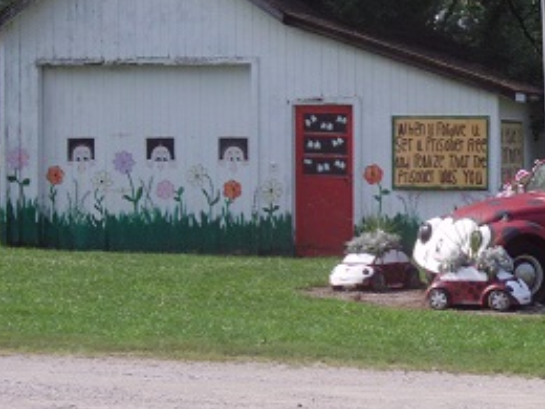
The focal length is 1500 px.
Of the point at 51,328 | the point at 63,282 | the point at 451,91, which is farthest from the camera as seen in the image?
the point at 451,91

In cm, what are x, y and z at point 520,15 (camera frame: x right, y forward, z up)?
(532, 3189, 405)

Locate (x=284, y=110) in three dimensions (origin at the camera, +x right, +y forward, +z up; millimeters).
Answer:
(202, 26129, 1637)

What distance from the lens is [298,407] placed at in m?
11.9

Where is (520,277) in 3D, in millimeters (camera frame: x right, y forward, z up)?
(3082, 18512, -914)

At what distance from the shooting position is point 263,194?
86.5 feet

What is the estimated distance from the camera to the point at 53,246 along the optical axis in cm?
2782

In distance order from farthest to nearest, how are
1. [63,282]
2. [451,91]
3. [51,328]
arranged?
[451,91] > [63,282] > [51,328]

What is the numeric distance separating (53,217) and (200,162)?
3.02 metres

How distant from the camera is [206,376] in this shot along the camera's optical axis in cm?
1357

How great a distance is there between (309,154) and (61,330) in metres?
10.3

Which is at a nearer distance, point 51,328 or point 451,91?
point 51,328

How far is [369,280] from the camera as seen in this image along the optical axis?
19.7 metres

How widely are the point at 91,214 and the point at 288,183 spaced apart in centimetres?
380

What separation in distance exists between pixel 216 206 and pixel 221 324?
10.0m

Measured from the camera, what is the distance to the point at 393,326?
16618 millimetres

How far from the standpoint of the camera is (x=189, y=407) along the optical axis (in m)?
12.0

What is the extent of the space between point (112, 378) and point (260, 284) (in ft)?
24.9

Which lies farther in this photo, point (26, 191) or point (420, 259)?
point (26, 191)

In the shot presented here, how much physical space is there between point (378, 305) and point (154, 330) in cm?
333

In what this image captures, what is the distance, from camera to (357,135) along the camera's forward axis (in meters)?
25.7

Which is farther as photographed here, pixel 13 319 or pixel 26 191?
pixel 26 191

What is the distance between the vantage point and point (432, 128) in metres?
25.1
